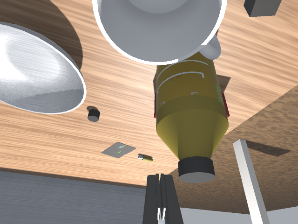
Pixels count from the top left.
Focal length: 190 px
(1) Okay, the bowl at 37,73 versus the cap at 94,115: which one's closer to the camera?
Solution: bowl
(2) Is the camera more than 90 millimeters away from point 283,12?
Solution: yes
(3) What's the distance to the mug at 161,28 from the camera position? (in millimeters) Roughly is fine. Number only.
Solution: 181
